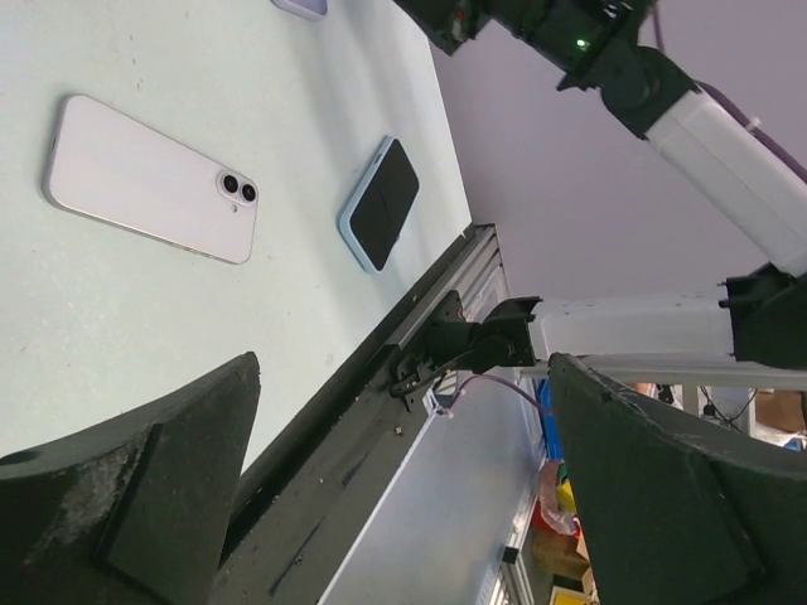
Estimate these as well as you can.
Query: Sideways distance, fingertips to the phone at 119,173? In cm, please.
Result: left 18.1 centimeters
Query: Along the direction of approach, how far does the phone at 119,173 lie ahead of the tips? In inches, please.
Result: about 7.1 inches
